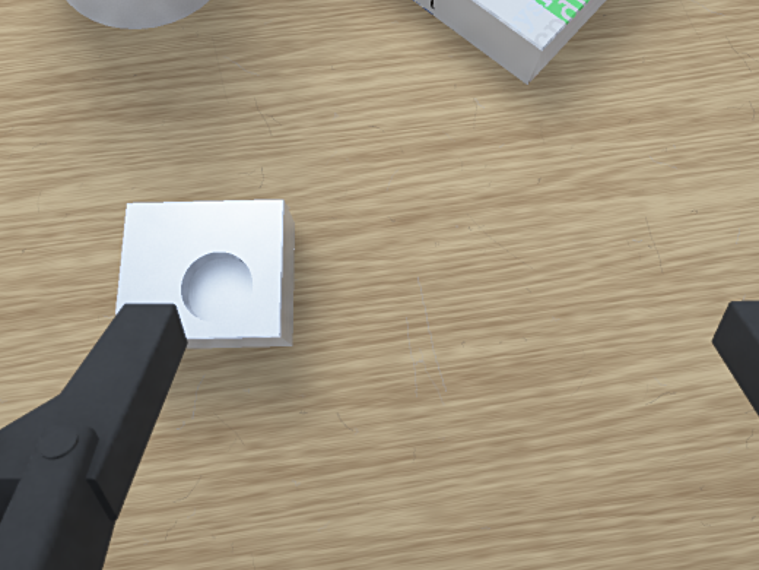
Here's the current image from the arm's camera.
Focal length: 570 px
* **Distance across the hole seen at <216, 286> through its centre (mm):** 26
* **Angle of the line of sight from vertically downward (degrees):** 13
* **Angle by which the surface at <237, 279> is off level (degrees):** 0
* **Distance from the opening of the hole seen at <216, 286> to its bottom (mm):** 8
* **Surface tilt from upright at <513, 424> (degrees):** 90
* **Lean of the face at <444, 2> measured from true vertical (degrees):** 0
